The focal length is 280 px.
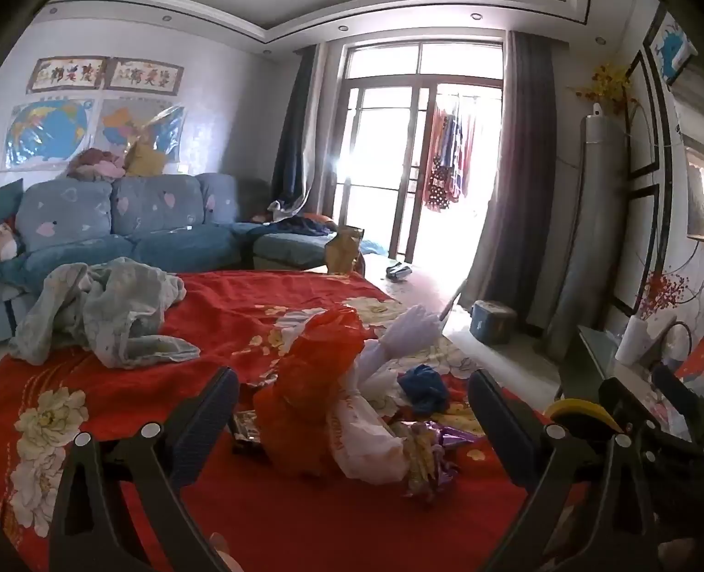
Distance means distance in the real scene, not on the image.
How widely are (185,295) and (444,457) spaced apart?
0.55 m

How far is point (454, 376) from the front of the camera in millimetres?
387

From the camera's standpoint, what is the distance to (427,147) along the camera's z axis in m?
2.41

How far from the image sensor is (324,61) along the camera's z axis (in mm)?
2448

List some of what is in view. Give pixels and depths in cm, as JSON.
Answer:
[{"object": "red plastic bag", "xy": [310, 387], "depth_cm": 20.0}, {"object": "red floral blanket", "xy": [274, 520], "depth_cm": 15.1}]

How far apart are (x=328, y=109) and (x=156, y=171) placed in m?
1.91

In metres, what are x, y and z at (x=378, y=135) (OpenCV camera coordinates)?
(0.267, -1.548, 2.605)

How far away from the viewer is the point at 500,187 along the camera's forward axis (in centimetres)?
182.2

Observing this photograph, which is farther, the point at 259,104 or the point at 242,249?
the point at 259,104

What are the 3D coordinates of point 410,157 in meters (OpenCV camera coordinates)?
(0.546, -1.210, 2.425)

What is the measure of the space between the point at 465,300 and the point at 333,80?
2659 millimetres

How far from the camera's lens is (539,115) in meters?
1.52

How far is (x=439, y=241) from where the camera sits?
2.91 meters

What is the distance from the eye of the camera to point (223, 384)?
90 millimetres

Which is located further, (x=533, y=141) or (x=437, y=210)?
(x=437, y=210)

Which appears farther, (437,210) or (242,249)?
(437,210)

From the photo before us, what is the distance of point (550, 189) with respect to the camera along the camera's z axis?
5.393ft

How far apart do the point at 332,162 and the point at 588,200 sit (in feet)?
8.08
